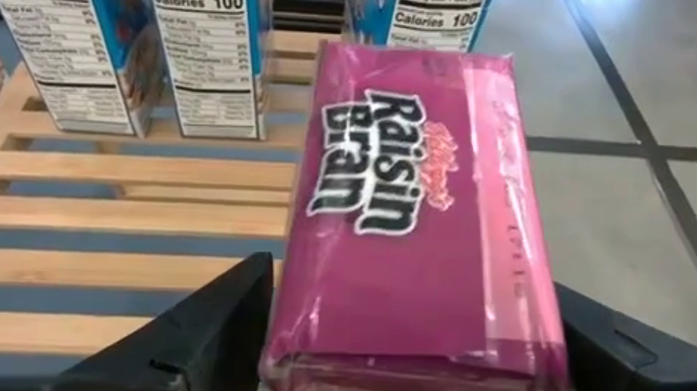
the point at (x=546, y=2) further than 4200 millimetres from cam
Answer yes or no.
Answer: no
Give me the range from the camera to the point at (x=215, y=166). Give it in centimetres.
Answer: roughly 22.9 centimetres
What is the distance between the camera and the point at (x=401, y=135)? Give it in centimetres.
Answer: roughly 8.7 centimetres
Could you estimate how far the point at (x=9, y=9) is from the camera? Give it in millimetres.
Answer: roughly 179 millimetres
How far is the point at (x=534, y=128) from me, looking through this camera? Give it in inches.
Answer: roughly 68.2 inches
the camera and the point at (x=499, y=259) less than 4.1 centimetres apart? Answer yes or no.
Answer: no
